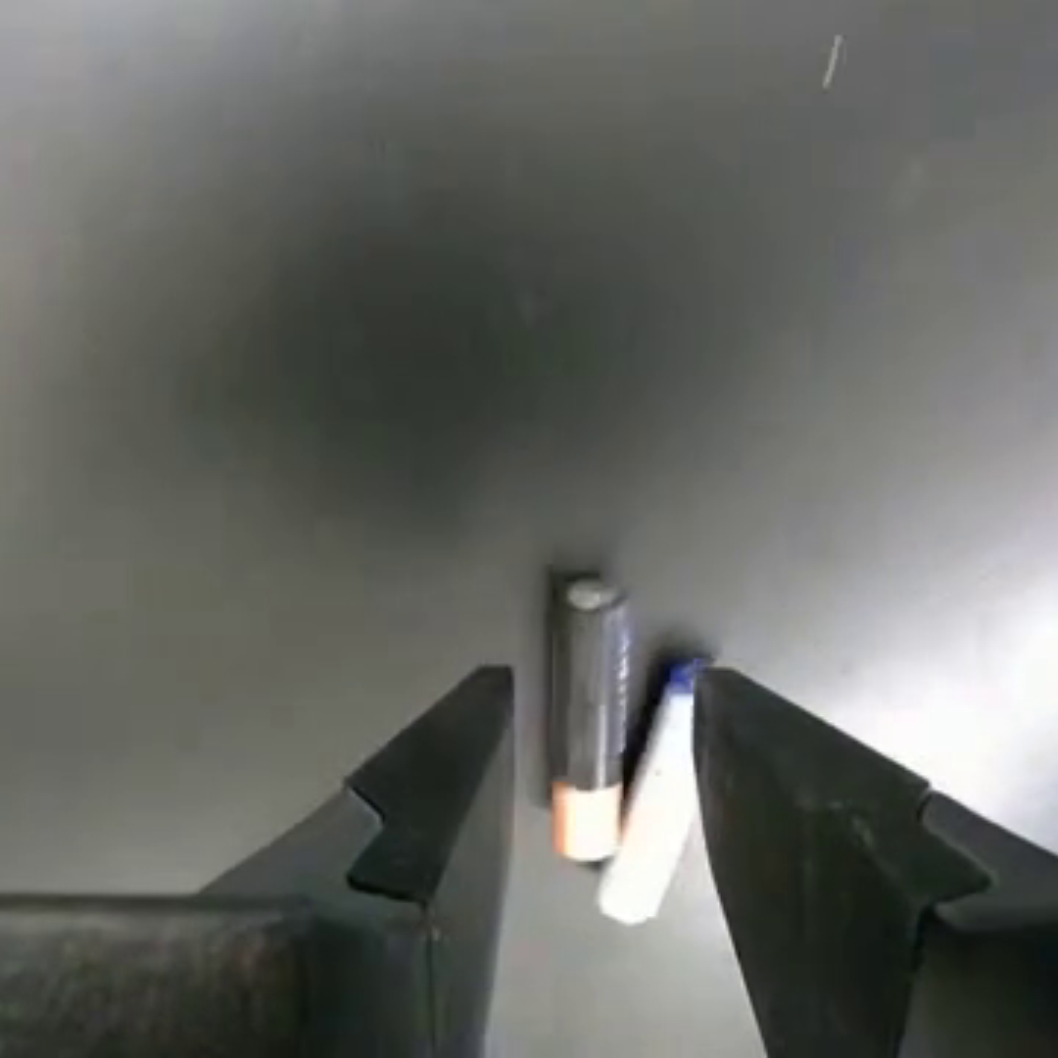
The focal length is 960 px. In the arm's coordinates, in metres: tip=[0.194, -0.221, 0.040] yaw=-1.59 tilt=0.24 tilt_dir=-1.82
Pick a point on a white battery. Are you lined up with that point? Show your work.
White battery: at (650, 800)
Going straight down, the gripper lands at: (521, 568)
Error right in the picture ≈ 0.021 m
Error up in the picture ≈ -0.043 m
Picture right, in the arm's axes = (cos(yaw), sin(yaw)) = (cos(-1.59), sin(-1.59)) = (-0.019, -1.000)
Picture up, in the arm's axes = (-sin(yaw), cos(yaw)) = (1.000, -0.019)
Move = error right * picture right + error up * picture up = 0.021 * (-0.019, -1.000) + (-0.043) * (1.000, -0.019) = (-0.043, -0.020) m
New position = tip + move = (0.194, -0.221) + (-0.043, -0.020) = (0.151, -0.241) m
Length of the move = sqrt((-0.043)^2 + (-0.020)^2) = 0.047 m
Lined up (within 0.02 m)? 0.047 >= 0.02, so no
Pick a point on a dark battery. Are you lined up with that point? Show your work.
Dark battery: at (589, 706)
Going straight down, the gripper lands at: (521, 568)
Error right in the picture ≈ 0.009 m
Error up in the picture ≈ -0.022 m
Picture right, in the arm's axes = (cos(yaw), sin(yaw)) = (cos(-1.59), sin(-1.59)) = (-0.019, -1.000)
Picture up, in the arm's axes = (-sin(yaw), cos(yaw)) = (1.000, -0.019)
Move = error right * picture right + error up * picture up = 0.009 * (-0.019, -1.000) + (-0.022) * (1.000, -0.019) = (-0.022, -0.009) m
New position = tip + move = (0.194, -0.221) + (-0.022, -0.009) = (0.172, -0.230) m
Length of the move = sqrt((-0.022)^2 + (-0.009)^2) = 0.024 m
Lined up (within 0.02 m)? 0.024 >= 0.02, so no
